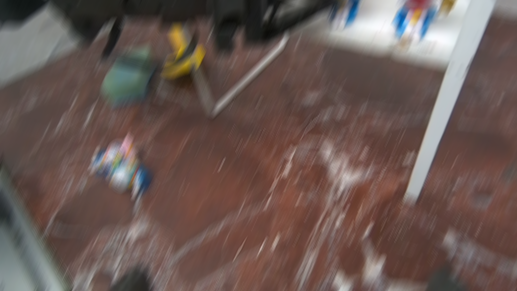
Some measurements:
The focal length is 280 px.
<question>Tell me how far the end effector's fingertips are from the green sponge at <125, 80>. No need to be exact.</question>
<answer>448 mm</answer>
